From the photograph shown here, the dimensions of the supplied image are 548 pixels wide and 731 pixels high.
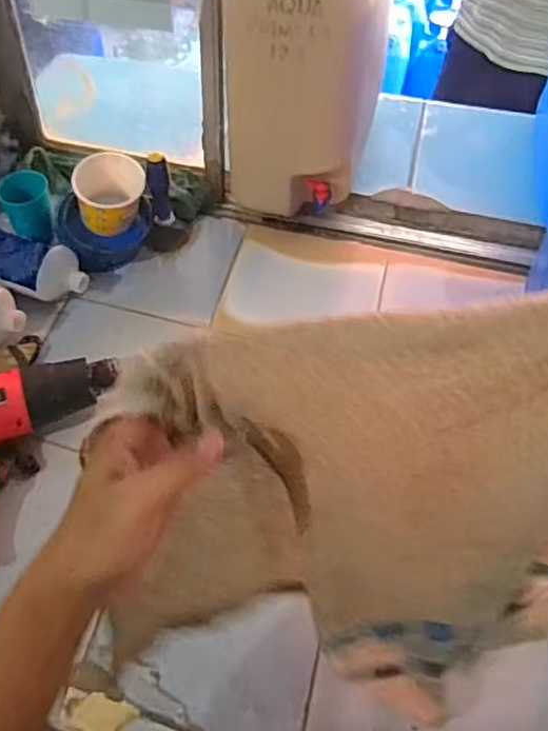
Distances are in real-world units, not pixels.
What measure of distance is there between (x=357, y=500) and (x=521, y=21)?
109.7 cm

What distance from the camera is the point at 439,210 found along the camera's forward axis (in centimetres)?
96.4

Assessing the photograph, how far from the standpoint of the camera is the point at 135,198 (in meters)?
0.851

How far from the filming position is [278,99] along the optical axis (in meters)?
0.777

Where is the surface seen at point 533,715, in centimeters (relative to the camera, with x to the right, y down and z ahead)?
(20.4, 27.3, 67.2)

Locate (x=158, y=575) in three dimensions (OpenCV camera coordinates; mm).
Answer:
(-90, 144, 525)

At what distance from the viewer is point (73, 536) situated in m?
0.384

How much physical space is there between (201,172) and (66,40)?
26.9 cm

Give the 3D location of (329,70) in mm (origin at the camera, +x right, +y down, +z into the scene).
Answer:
(62, -345, 727)

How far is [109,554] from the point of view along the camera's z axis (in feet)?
1.233

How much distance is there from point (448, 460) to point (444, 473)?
1.2cm

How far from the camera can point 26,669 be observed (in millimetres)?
387

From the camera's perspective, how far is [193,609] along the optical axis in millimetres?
532

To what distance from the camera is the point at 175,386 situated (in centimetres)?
40.3

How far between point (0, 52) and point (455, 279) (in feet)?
2.322

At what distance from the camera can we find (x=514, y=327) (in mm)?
383

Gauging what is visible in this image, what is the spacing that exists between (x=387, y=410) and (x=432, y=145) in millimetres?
761

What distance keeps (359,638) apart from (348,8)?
0.588 m
